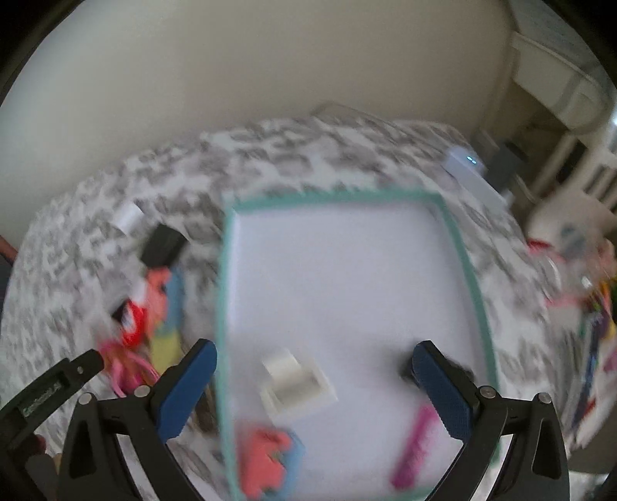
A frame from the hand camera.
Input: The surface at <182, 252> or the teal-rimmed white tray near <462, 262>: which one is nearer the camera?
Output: The teal-rimmed white tray near <462, 262>
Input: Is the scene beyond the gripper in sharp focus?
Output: No, the things beyond the gripper look soft and blurry.
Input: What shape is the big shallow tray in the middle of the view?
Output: Rectangular
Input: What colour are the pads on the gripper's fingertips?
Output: Blue
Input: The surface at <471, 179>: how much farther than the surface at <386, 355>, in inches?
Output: 2.8 inches
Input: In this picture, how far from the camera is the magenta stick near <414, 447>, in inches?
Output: 5.7 inches
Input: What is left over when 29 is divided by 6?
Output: Five
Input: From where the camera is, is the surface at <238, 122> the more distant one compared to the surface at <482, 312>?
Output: Yes
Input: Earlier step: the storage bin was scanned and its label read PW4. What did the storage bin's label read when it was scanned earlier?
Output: The storage bin's label read PW4.
